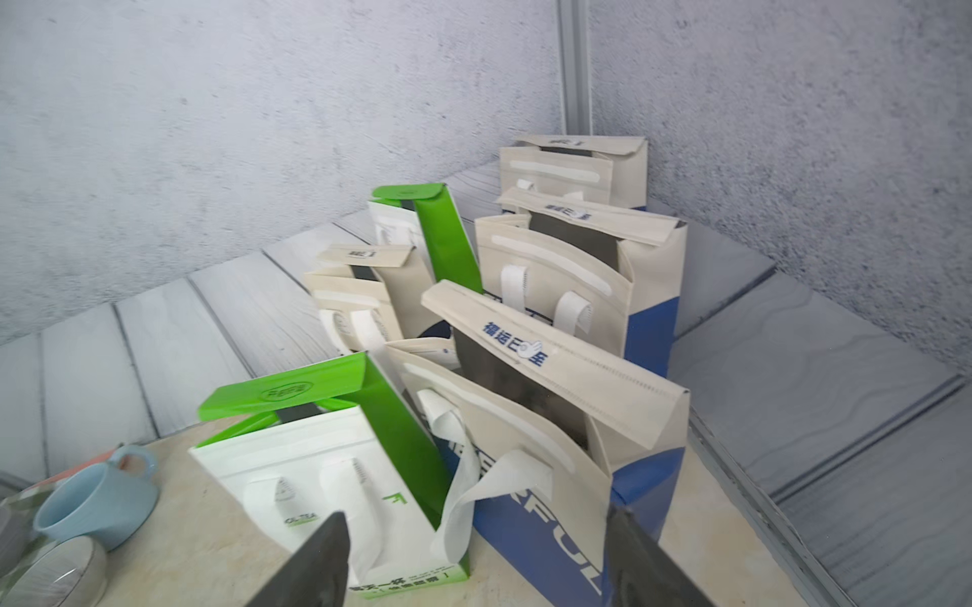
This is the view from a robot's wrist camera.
### So if I just push forward from here, do I pass within 0.63 in of the white handle seen at x=514, y=272? (yes/no)
No

### Would you say the takeout bag seen at x=352, y=458 is less than 12 in from the gripper's fingertips? (yes/no)
Yes

### How much distance separates the camera from the white handle seen at x=514, y=272? Roughly is fine.
The white handle seen at x=514, y=272 sits about 13 in away.

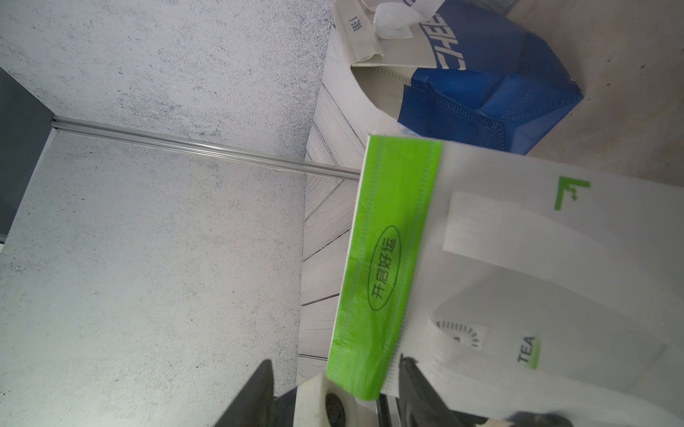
### Would you say the bag seen at x=471, y=82 is less than 20 in from the gripper's fingertips? (yes/no)
Yes

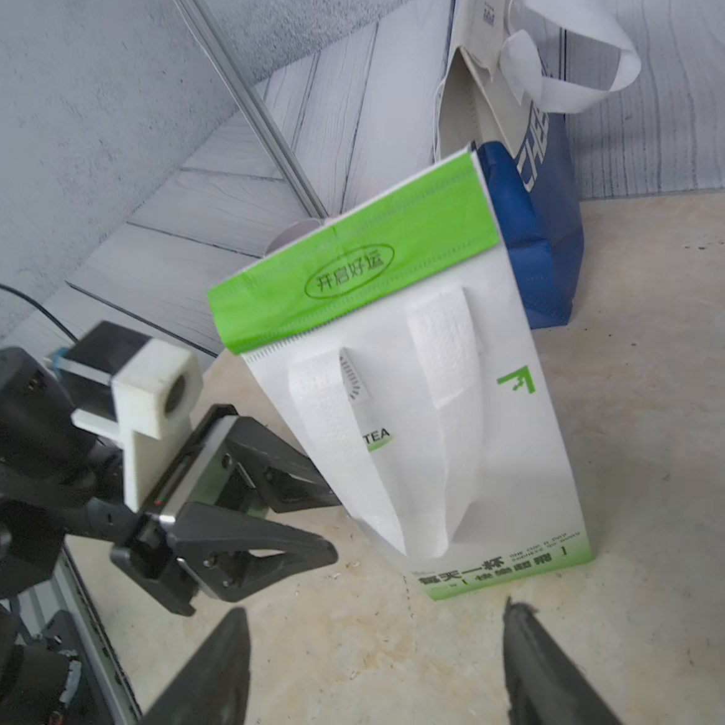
### Would you say the white handle seen at x=567, y=3 is less than 40 in from the gripper's fingertips? (yes/no)
Yes

